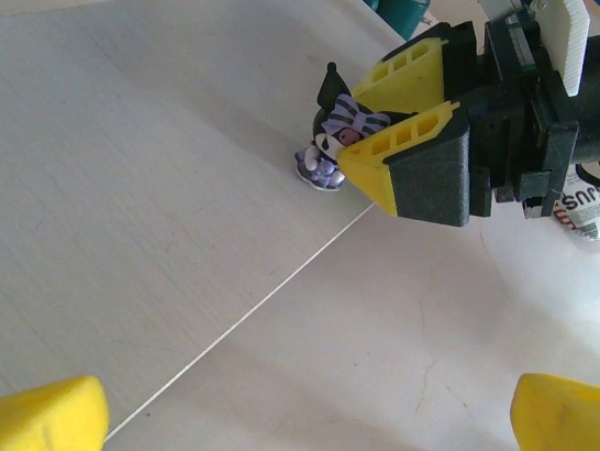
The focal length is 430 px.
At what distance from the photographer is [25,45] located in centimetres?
22.3

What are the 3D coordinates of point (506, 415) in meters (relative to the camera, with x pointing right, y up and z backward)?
(0.149, -0.137, -0.306)

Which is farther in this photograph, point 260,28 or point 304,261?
point 260,28

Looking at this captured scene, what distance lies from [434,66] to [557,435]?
190 mm

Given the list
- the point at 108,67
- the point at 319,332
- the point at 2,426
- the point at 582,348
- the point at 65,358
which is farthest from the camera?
the point at 582,348

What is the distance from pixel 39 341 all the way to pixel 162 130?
121 mm

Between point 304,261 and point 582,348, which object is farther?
point 582,348

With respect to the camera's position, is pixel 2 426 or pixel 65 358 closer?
pixel 2 426

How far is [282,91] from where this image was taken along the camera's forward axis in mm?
291

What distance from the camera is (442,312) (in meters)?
0.334

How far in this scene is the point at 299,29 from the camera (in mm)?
342

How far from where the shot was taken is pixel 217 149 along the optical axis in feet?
0.785

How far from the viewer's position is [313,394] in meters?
0.255

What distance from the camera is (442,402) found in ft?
0.951

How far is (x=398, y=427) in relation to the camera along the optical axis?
10.48 inches

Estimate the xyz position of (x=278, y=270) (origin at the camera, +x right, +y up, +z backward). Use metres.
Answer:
(-0.011, -0.022, -0.214)

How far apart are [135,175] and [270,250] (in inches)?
2.94

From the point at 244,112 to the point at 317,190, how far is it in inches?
2.57

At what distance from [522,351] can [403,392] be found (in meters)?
0.132

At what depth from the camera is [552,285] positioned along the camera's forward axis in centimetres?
41.3

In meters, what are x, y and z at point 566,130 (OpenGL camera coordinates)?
(0.099, 0.035, -0.160)

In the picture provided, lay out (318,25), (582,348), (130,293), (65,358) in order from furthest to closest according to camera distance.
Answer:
(582,348) > (318,25) > (130,293) > (65,358)

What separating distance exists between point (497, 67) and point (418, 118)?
0.039 m
